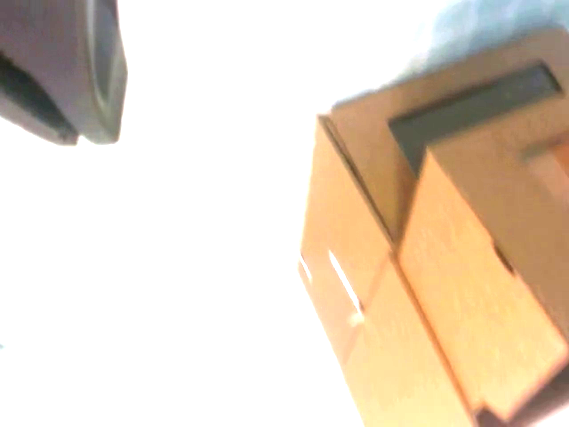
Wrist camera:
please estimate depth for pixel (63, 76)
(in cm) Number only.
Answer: 8.2
